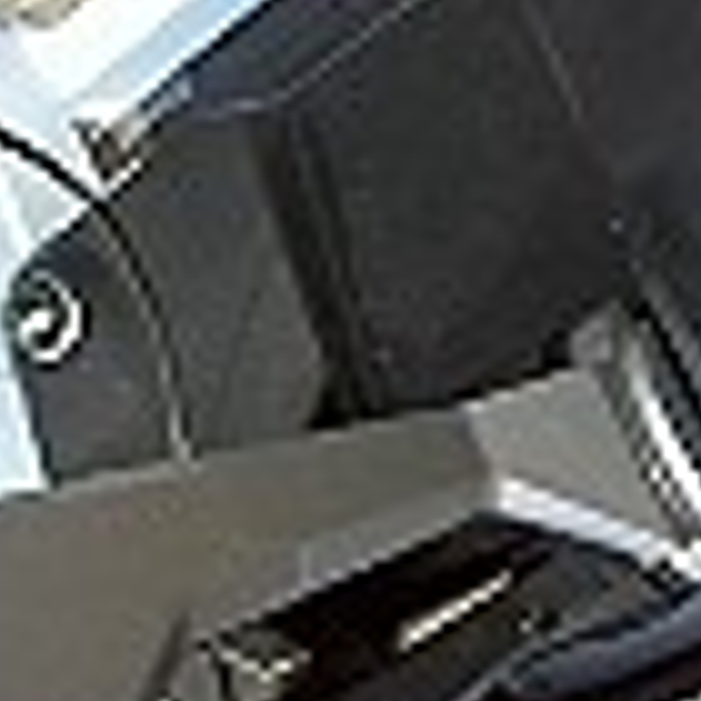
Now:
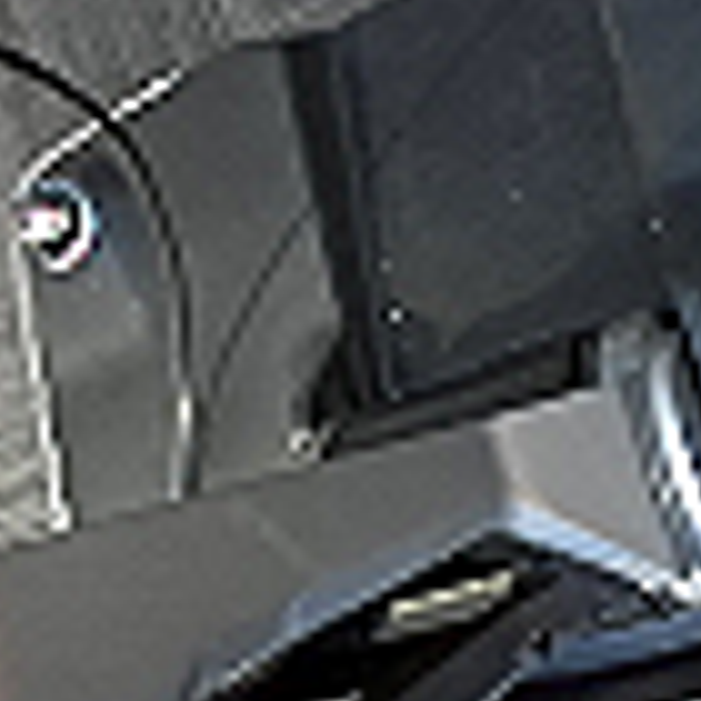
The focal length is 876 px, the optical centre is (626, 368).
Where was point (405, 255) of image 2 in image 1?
[382, 293]
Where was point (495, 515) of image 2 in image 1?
[481, 495]
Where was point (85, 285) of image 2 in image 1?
[75, 371]
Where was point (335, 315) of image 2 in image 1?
[318, 358]
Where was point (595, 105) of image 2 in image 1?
[546, 123]
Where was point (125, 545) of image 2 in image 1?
[103, 509]
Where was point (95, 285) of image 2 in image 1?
[86, 367]
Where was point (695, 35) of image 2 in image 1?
[630, 40]
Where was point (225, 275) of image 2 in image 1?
[210, 334]
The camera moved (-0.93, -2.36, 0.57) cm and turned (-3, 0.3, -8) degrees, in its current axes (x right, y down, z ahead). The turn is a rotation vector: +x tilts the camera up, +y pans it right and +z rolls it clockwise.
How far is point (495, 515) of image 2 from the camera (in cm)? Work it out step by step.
Match in image 1: (481, 495)
Lens distortion: small
Corrected for the turn = (481, 495) rotated by (3, -0.3, 8) degrees = (464, 427)
Shift in y = 427 - 515 = -88 px
Pixels from centre = 427 - 368 = 59 px
Depth = (focal length * move down - pixels from centre * move ahead) / shift = (876 * (-2.36) - 59 * 0.57) / (-88) = (-2067.36 - 33.63) / (-88) = -2100.99 / (-88) = 23.9 cm
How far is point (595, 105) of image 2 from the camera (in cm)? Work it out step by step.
Match in image 1: (546, 123)
Lens distortion: small
Corrected for the turn = (546, 123) rotated by (3, -0.3, 8) degrees = (579, 64)
Shift in y = 64 - 105 = -41 px
Pixels from centre = 64 - 368 = -304 px
Depth = (focal length * move down - pixels from centre * move ahead) / shift = (876 * (-2.36) - (-304) * 0.57) / (-41) = (-2067.36 - (-173.28)) / (-41) = -1894.08 / (-41) = 46.2 cm
